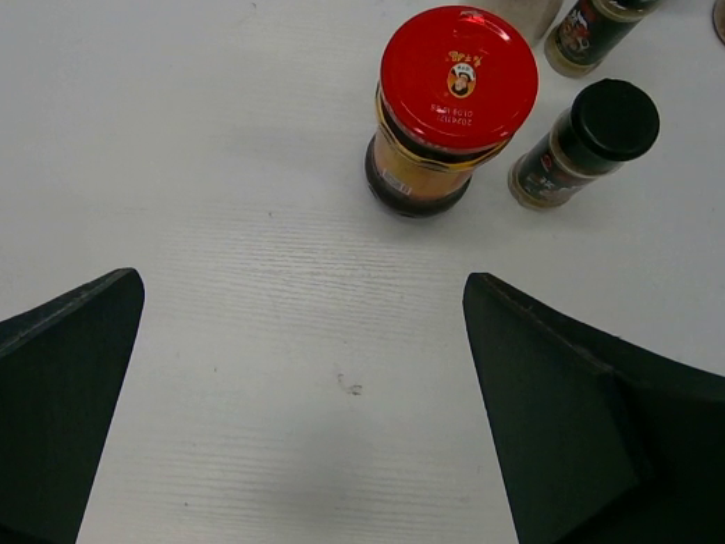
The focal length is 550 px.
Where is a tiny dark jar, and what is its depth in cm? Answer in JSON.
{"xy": [608, 128], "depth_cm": 24.6}
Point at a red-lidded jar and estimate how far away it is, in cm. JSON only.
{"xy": [459, 73], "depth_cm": 21.9}
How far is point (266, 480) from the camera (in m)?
0.311
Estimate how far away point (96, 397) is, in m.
0.118
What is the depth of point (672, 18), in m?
0.372
